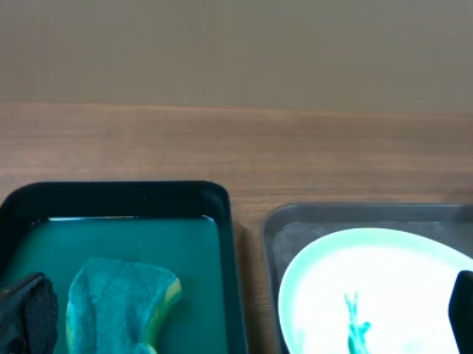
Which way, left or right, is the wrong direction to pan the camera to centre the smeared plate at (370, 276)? Left.
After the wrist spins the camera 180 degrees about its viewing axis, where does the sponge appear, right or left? Right.
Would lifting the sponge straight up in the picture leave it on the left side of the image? Yes.
